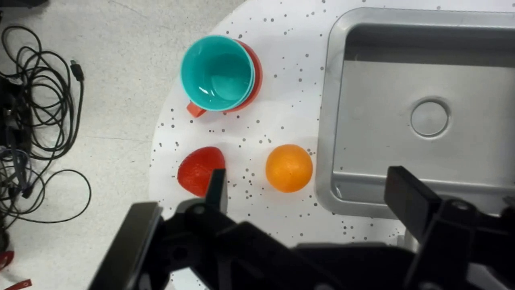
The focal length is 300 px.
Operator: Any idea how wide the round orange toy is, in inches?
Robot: The span of the round orange toy from edge to edge is 1.5 inches.
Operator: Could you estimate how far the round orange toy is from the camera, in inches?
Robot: In camera coordinates, the round orange toy has a depth of 9.7 inches.
